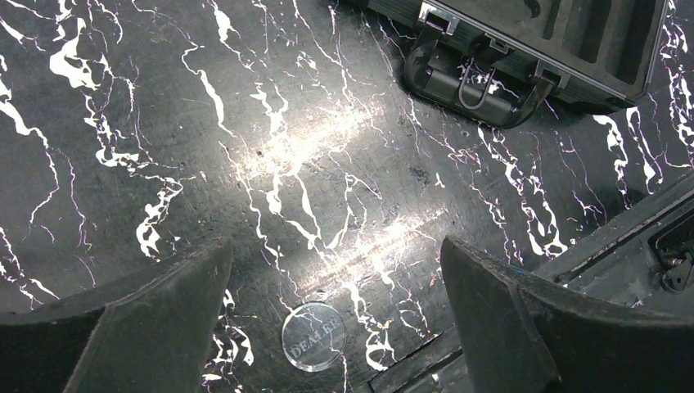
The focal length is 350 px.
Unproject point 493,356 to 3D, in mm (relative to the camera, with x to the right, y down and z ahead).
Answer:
(43, 44, 99)

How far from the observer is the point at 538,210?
1.221 ft

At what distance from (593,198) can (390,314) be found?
0.870ft

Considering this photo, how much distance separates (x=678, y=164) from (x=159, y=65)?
1.885 feet

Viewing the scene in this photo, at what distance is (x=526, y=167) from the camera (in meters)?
0.371

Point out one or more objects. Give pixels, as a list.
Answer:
- clear disc marked DEALER (312, 336)

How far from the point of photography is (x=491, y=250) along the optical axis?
1.172 feet

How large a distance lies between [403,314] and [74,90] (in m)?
0.340

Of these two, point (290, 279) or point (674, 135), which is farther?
point (674, 135)

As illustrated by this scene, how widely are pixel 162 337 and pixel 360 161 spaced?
25.8 centimetres

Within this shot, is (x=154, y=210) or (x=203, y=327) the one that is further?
(x=154, y=210)

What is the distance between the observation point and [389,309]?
330 millimetres

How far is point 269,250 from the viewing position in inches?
12.16

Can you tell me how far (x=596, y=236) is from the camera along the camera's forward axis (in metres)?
0.389

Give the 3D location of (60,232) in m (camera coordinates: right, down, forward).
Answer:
(-0.219, 0.025, 0.274)

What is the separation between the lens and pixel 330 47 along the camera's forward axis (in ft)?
1.081

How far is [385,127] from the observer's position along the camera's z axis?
0.338 meters

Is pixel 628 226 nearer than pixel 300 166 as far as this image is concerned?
No
